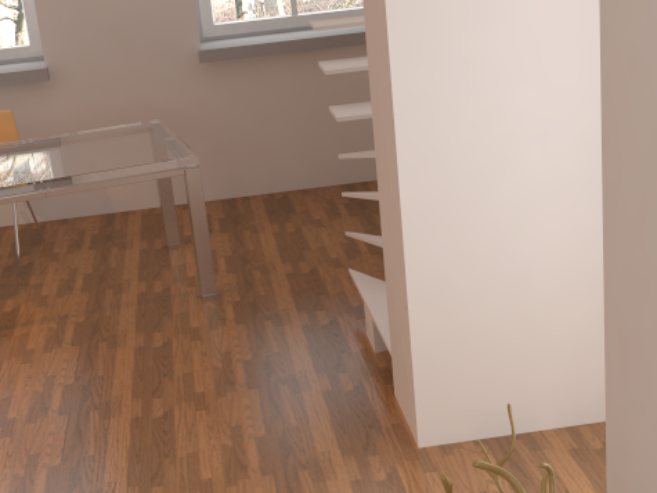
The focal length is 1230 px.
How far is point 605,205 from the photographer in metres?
2.09

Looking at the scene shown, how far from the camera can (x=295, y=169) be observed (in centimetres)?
825

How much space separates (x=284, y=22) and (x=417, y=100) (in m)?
4.29

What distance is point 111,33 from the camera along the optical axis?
7.84 metres

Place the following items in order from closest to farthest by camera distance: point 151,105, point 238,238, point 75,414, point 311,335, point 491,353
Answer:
point 491,353 → point 75,414 → point 311,335 → point 238,238 → point 151,105

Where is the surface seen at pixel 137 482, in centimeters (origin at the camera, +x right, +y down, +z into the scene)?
(-71, 87, 449)

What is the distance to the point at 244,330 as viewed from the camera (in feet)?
19.3

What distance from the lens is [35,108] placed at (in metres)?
7.91

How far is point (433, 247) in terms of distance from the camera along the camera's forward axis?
14.2 ft

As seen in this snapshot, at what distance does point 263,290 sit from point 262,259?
0.52m

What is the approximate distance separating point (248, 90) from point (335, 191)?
87 centimetres

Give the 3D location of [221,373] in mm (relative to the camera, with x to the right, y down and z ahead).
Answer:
(-471, 560, 5400)

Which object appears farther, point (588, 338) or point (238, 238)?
point (238, 238)

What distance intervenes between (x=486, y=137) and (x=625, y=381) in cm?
223

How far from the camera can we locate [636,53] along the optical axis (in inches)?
73.3

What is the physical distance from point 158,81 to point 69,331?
241cm

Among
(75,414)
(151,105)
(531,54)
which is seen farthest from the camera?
(151,105)

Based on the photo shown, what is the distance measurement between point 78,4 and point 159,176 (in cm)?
211

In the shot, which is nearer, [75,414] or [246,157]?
[75,414]

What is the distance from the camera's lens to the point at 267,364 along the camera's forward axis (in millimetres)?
5441

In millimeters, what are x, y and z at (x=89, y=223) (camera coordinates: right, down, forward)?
(-1554, -146, 7974)

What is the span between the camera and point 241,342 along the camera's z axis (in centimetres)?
573

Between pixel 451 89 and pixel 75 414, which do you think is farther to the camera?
pixel 75 414
